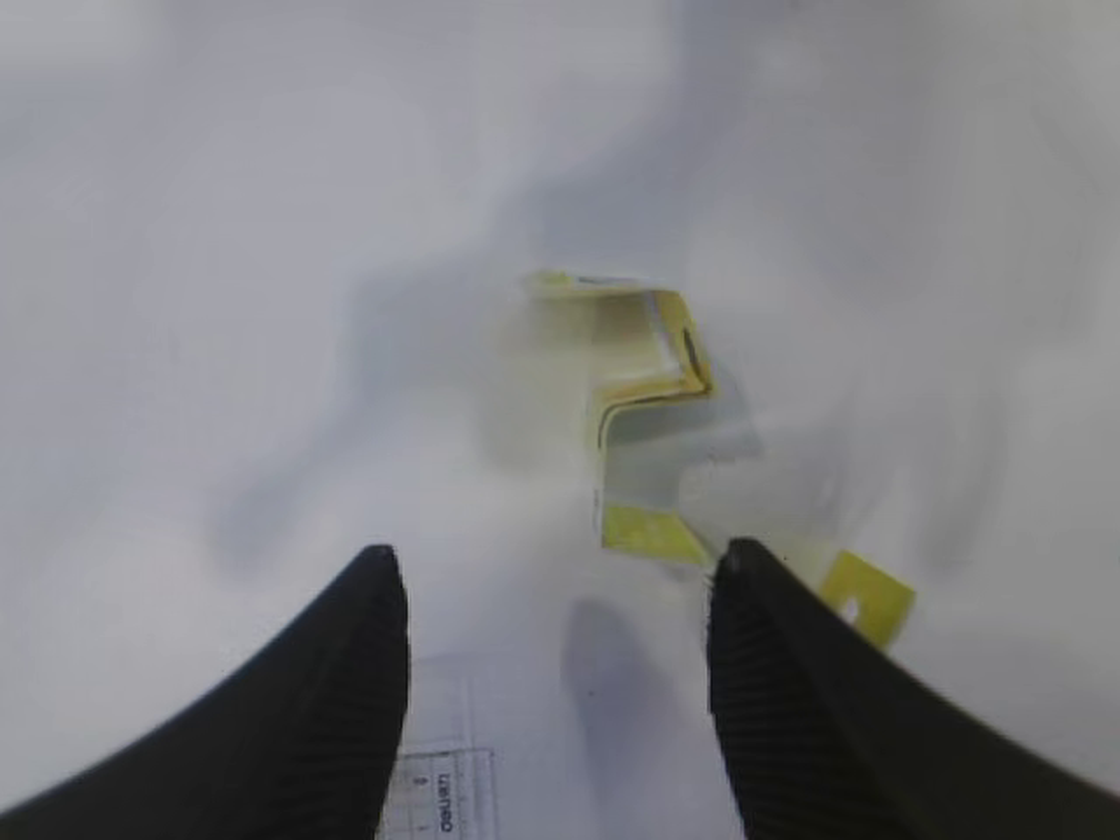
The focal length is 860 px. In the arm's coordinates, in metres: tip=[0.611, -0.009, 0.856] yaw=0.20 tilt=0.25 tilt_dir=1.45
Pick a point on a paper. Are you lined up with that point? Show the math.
Paper: pixel (648, 532)
Going straight down, the gripper lands at: (524, 447)
Error right in the picture ≈ 0.027 m
Error up in the picture ≈ -0.020 m
Picture right, in the arm's axes = (cos(yaw), sin(yaw)) = (cos(0.20), sin(0.20)) = (0.980, 0.199)
Picture up, in the arm's axes = (-sin(yaw), cos(yaw)) = (-0.199, 0.980)
Move = error right * picture right + error up * picture up = 0.027 * (0.980, 0.199) + (-0.020) * (-0.199, 0.980) = (0.030, -0.014) m
Target = tip + move = (0.611, -0.009) + (0.030, -0.014) = (0.641, -0.023) m
Length of the move = sqrt(0.030^2 + (-0.014)^2) = 0.033 m
Lined up (within 0.02 m)? 0.033 >= 0.02, so no
